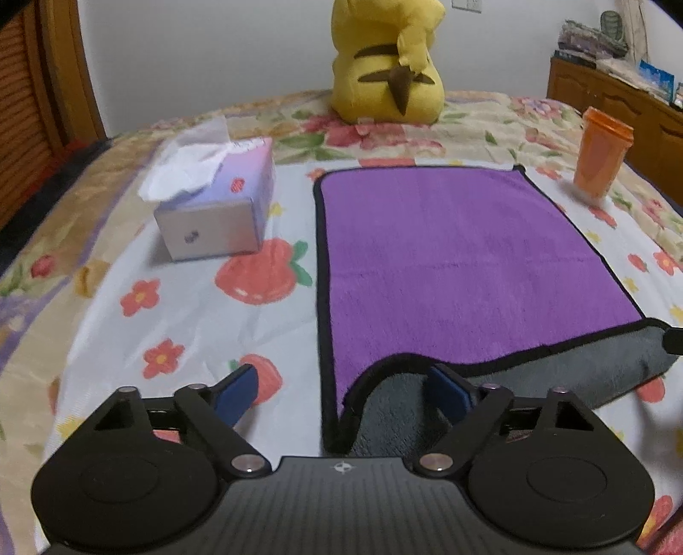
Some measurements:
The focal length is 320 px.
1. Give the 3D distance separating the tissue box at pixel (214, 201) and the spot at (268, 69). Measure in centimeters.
around 139.6cm
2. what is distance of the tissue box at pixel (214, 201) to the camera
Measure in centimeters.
around 22.4cm
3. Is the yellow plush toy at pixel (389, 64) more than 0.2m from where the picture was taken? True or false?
true
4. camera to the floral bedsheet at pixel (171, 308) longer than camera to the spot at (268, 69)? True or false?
false
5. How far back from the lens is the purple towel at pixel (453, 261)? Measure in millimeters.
around 243mm
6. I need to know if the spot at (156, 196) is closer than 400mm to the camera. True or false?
true
